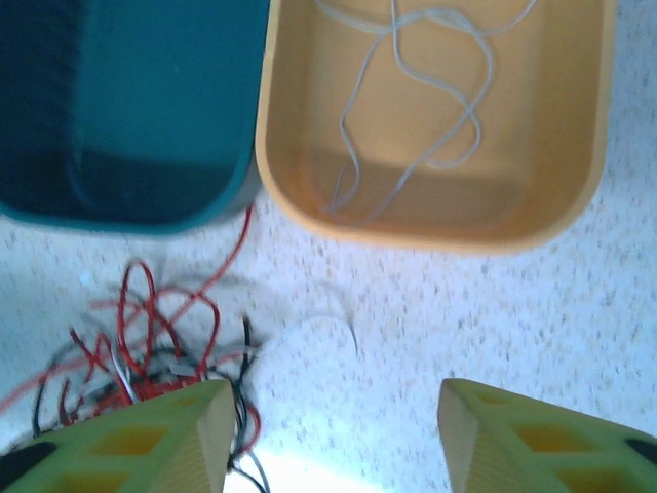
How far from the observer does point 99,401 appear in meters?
0.267

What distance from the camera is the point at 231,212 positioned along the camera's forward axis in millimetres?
227

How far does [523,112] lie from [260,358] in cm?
22.5

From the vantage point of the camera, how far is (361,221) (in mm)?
251

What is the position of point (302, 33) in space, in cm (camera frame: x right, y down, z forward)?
(-1.6, -12.9, 23.7)

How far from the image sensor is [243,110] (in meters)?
0.266

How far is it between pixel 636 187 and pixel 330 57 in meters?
0.205

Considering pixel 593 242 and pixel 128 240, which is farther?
pixel 128 240

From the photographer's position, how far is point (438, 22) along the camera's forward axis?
0.253 m

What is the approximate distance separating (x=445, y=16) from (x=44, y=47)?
25.7 centimetres

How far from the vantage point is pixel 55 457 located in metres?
0.060

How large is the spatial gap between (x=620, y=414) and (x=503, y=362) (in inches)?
2.85

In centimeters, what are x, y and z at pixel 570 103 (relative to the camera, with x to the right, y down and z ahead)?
(12.4, -7.6, 20.5)

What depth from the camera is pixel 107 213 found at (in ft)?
0.890

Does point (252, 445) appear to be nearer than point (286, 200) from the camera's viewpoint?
No

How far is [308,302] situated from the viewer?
0.259 m

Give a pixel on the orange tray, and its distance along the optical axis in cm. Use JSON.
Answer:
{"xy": [576, 154], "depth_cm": 19.3}

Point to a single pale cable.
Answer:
[419, 76]

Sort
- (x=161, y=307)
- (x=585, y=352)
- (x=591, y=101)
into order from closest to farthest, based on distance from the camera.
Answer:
(x=591, y=101)
(x=585, y=352)
(x=161, y=307)
